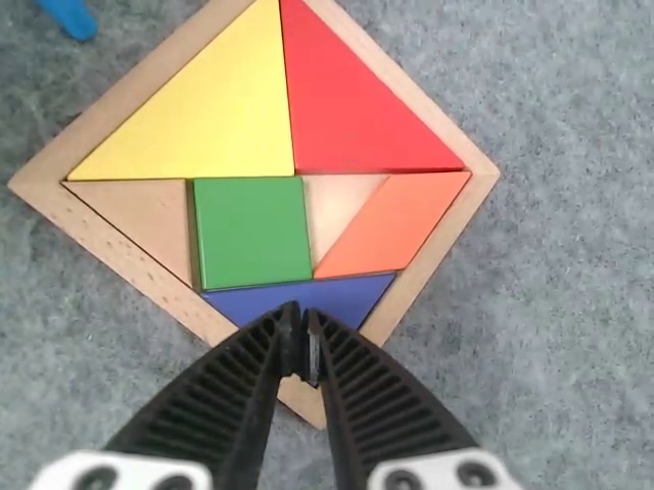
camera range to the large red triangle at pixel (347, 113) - 16.8cm.
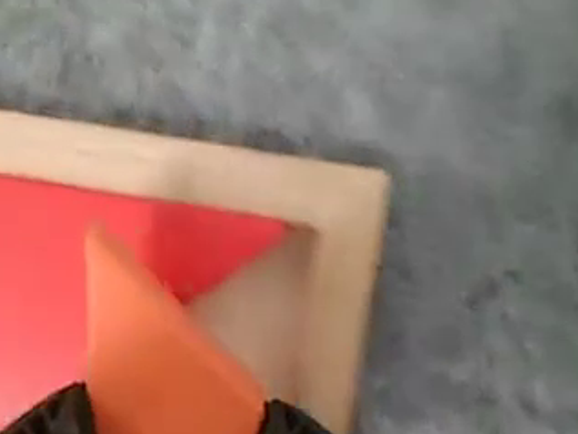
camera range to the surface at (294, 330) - 13.6cm.
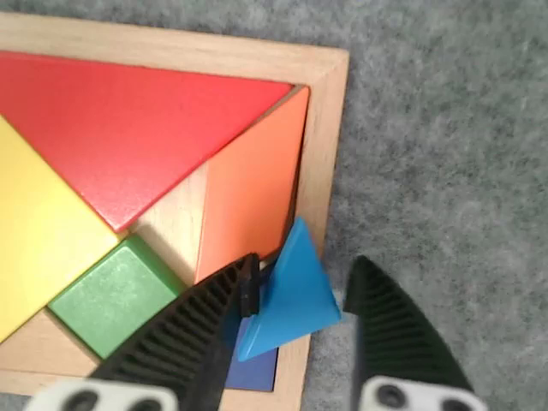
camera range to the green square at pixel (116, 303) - 12.3cm.
